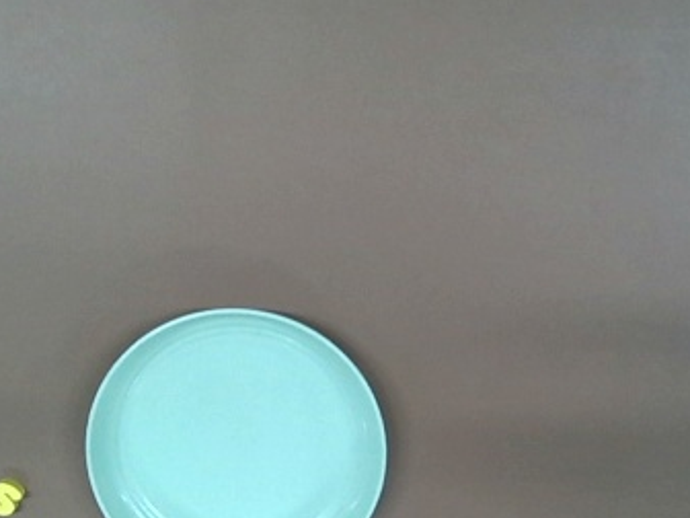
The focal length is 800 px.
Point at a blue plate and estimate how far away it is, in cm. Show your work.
Location: (235, 432)
Opposite edges: (87, 450), (385, 450)
Span in the image = 385 − 87 = 298 px
Actual span ≈ 19.6 cm
Depth = focal length × actual span ÷ span in the image = 800 × 19.6 ÷ 298 = 52.6 cm
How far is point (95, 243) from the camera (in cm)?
51.6
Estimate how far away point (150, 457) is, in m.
0.54
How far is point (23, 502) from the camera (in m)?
0.56
